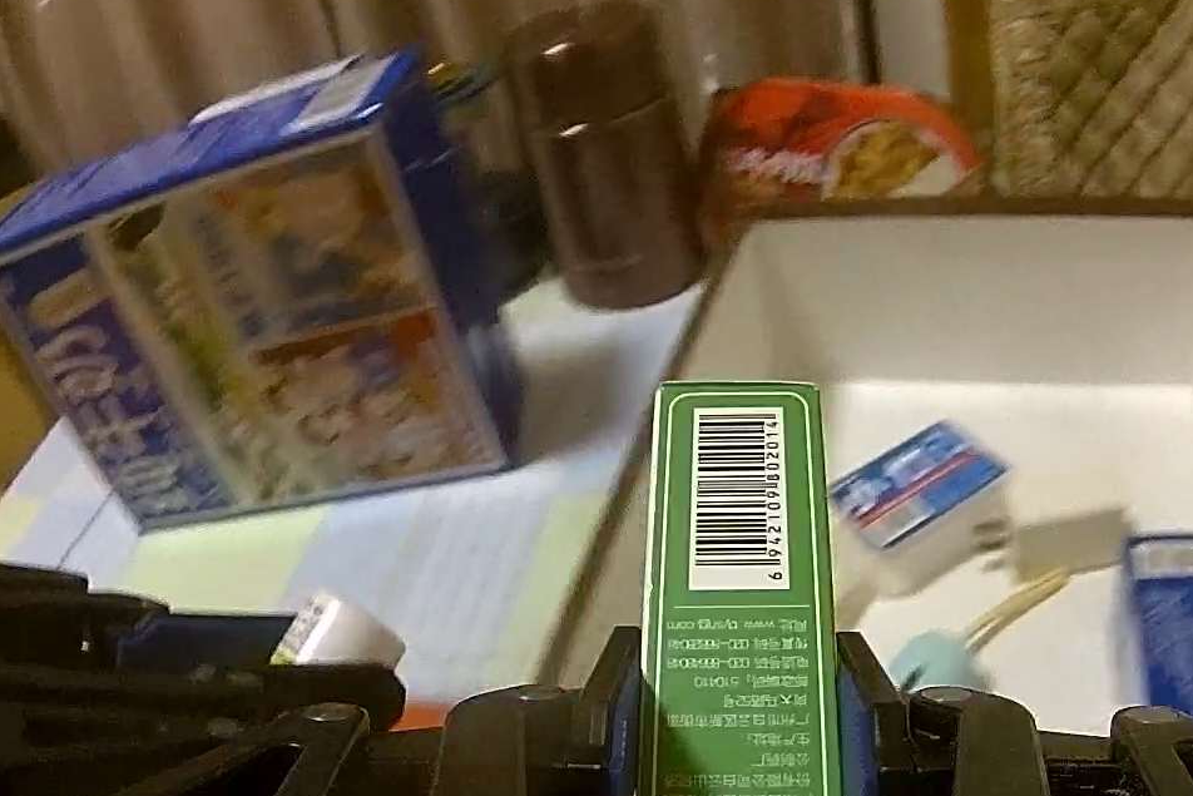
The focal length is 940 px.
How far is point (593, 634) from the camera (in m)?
0.292
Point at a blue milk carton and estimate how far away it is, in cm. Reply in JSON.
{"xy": [255, 305], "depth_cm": 43.8}
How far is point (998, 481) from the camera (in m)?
0.415
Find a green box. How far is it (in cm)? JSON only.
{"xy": [742, 786], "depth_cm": 11.5}
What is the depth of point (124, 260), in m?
0.410
